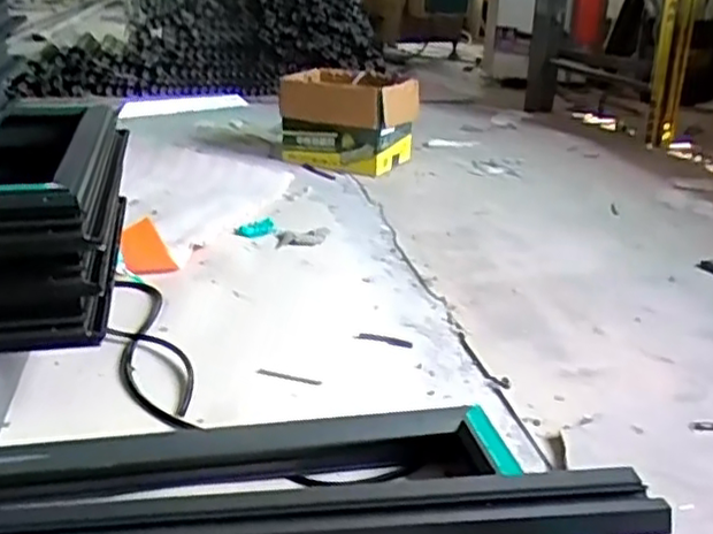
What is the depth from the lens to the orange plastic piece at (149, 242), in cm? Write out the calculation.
Edges: (140, 219), (171, 272)
Physical span parallel to the image plane ≈ 11.2 cm
Span in the image = sqrt((171 - 140)^2 + (272 - 219)^2) = 61 px
Focal length ≈ 760 px
Depth = focal length * physical span / span in the image = 760 * 11.2 / 61 = 139.5 cm
